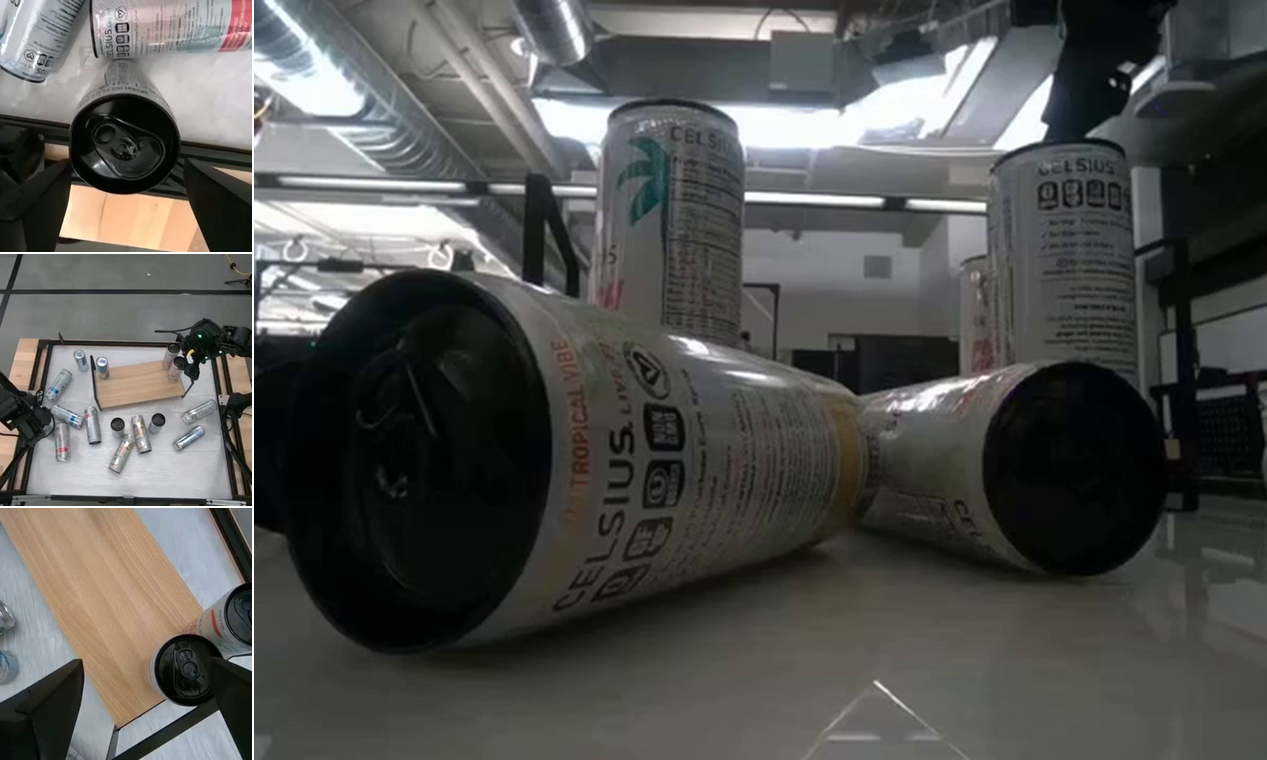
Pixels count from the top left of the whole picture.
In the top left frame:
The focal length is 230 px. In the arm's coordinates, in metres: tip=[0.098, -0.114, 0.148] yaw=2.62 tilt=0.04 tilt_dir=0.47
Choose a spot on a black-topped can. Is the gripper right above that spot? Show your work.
Black-topped can: pixel (124, 143)
Going straight down, the gripper lands at: (125, 161)
Error right in the image ≈ -0.001 m
Error up in the image ≈ 0.010 m
Image right, in the arm's axes = (cos(yaw), sin(yaw)) = (cos(2.62), sin(2.62)) = (-0.867, 0.498)
Image up, in the arm's axes = (-sin(yaw), cos(yaw)) = (-0.498, -0.867)
Move = error right * image right + error up * image up = -0.001 * (-0.867, 0.498) + 0.010 * (-0.498, -0.867) = (-0.004, -0.009) m
Goal = tip + move = (0.098, -0.114) + (-0.004, -0.009) = (0.094, -0.123) m
Distance to move = sqrt((-0.004)^2 + (-0.009)^2) = 0.010 m
Lined up (within 0.02 m)? 0.010 < 0.02, so yes
